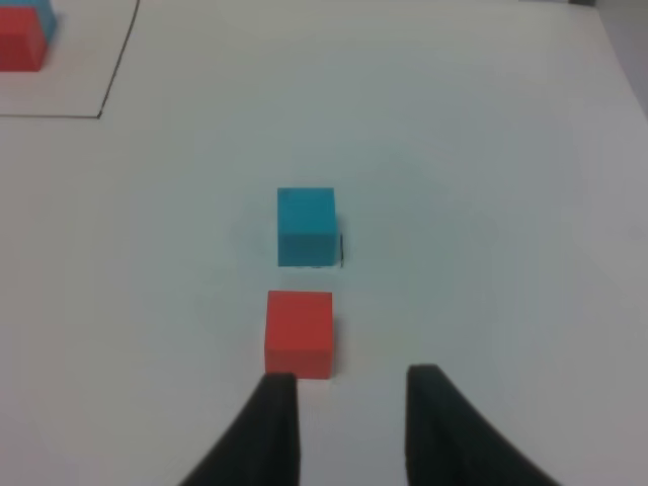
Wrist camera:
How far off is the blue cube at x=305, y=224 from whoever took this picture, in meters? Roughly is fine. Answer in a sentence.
From the viewpoint of this photo, the blue cube at x=305, y=224 is 0.42 meters away.

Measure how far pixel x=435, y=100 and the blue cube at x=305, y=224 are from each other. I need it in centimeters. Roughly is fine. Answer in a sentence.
The distance from pixel x=435, y=100 to the blue cube at x=305, y=224 is 22 centimeters.

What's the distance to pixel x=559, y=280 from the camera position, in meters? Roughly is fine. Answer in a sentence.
Seen from the camera, pixel x=559, y=280 lies at a depth of 0.44 meters.

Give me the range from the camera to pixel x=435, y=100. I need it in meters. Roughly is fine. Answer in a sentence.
The range from the camera to pixel x=435, y=100 is 0.57 meters.

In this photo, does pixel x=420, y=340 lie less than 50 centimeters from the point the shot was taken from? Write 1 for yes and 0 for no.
1

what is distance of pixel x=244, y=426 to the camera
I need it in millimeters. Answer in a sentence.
In camera coordinates, pixel x=244, y=426 has a depth of 94 millimeters.

